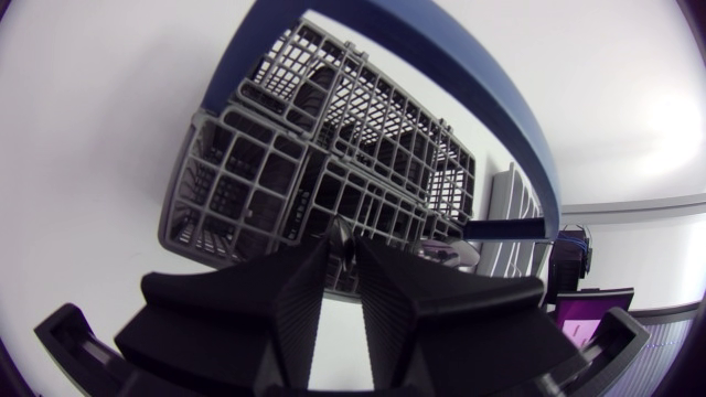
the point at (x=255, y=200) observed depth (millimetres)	113
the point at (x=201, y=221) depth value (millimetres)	96
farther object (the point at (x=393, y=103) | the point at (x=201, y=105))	point at (x=393, y=103)
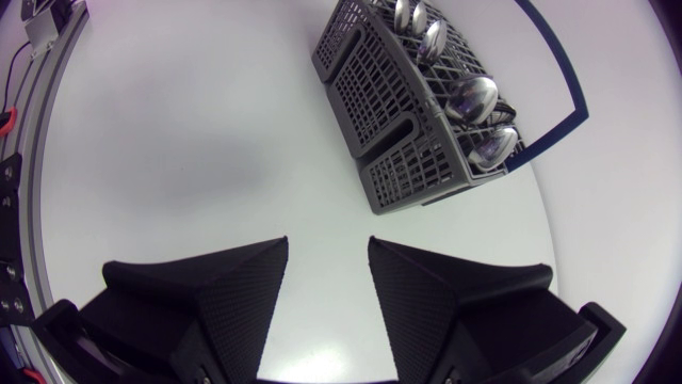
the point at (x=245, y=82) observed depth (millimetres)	235
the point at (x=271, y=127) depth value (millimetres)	229
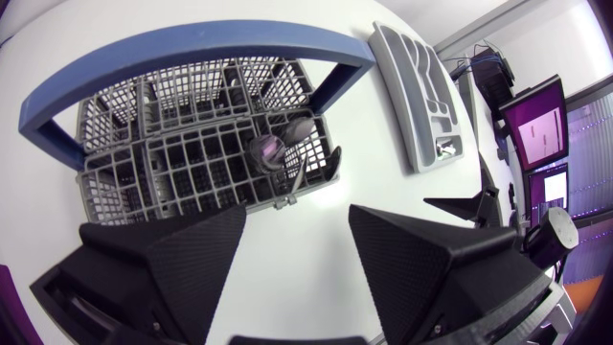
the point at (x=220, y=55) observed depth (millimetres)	73
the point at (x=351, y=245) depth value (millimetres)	320
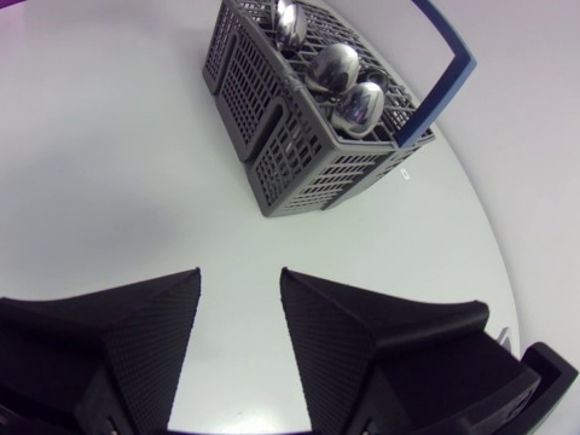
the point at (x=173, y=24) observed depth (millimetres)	323
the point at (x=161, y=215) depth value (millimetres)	211
